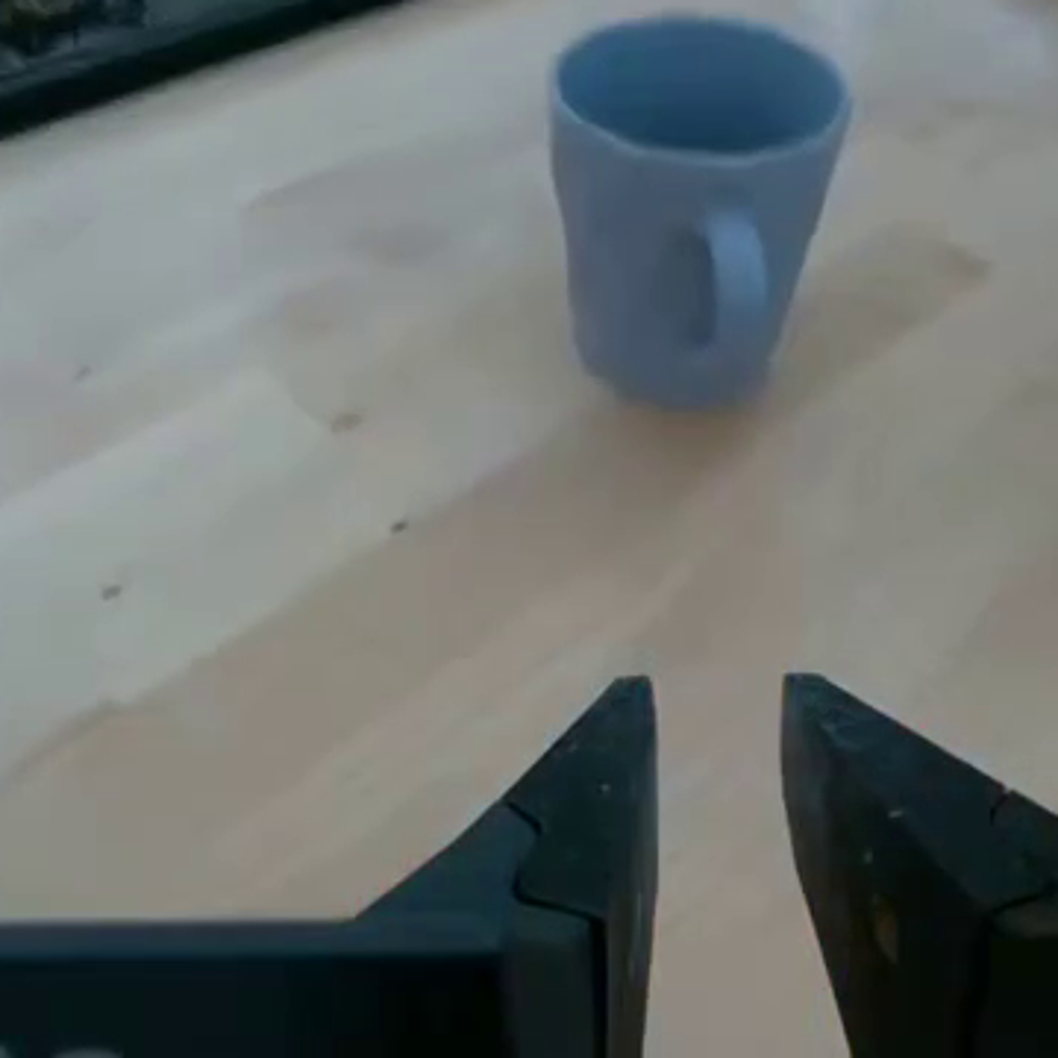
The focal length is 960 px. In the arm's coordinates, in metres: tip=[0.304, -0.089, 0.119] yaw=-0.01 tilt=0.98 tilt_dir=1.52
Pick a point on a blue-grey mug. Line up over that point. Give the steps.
Blue-grey mug: pixel (695, 104)
Where the gripper would land: (634, 969)
Error right in the picture ~ 0.018 m
Error up in the picture ~ 0.249 m
Picture right, in the arm's axes = (cos(yaw), sin(yaw)) = (cos(-0.01), sin(-0.01)) = (1.000, -0.010)
Picture up, in the arm's axes = (-sin(yaw), cos(yaw)) = (0.010, 1.000)
Move = error right * picture right + error up * picture up = 0.018 * (1.000, -0.010) + 0.249 * (0.010, 1.000) = (0.020, 0.249) m
Target = tip + move = (0.304, -0.089) + (0.020, 0.249) = (0.324, 0.160) m
Distance to move = sqrt(0.020**2 + 0.249**2) = 0.250 m
Lined up already (within 0.02 m)? 0.250 >= 0.02, so no
